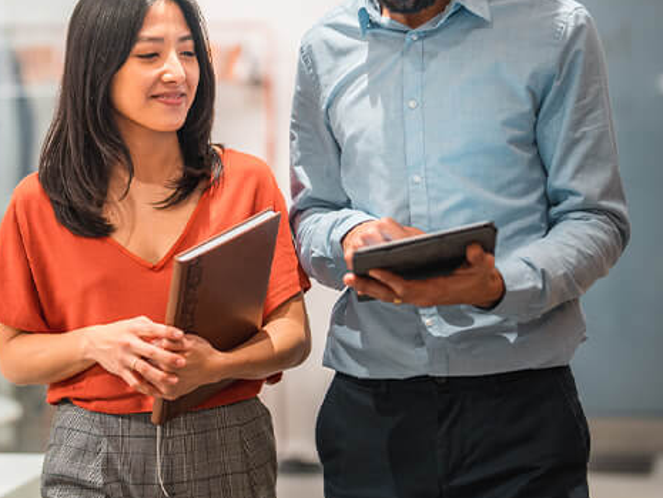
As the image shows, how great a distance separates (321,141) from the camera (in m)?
1.62

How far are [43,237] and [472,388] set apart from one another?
59cm

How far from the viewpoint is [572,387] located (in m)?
1.55

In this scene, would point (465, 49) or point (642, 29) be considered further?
point (642, 29)

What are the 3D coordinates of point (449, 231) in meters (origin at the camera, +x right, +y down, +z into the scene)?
(0.13, -0.02, 1.28)

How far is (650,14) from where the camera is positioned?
15.7 ft

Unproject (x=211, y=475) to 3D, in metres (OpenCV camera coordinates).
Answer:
(-0.16, 0.29, 1.53)

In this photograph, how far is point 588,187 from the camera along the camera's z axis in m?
1.46

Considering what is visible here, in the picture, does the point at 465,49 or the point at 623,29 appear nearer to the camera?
the point at 465,49

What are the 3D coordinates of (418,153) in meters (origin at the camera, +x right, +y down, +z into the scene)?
(0.11, -0.12, 1.53)

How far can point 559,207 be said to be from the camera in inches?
58.6

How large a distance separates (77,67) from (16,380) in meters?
0.42

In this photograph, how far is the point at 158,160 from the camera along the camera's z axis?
160cm

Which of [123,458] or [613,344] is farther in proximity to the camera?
[613,344]

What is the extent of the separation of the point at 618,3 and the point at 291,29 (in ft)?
4.43

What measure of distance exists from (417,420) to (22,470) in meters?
1.30

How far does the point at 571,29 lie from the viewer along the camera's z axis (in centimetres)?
148

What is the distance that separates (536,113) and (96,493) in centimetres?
74

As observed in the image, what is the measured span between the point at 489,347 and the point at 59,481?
0.58m

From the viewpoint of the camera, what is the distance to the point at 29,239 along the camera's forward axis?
1531mm

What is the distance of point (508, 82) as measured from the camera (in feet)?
4.90
